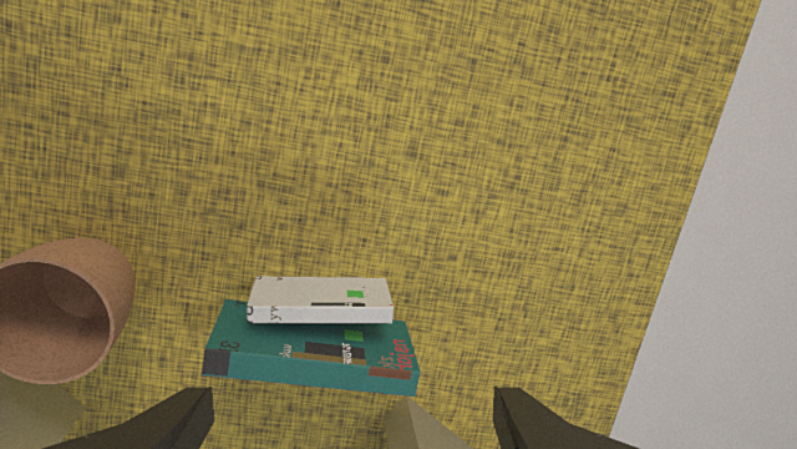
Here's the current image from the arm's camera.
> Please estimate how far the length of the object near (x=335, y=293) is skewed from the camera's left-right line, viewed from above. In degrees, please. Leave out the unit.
4
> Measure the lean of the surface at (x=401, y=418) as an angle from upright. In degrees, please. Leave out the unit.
0
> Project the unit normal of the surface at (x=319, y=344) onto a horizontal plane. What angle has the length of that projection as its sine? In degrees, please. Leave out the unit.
90
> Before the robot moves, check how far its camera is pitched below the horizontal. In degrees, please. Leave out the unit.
72
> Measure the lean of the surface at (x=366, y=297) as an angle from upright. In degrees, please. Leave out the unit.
0
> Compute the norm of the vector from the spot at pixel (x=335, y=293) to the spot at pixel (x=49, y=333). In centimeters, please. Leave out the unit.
14.3
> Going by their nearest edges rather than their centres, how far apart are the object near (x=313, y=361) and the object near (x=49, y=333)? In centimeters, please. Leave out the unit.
4.0
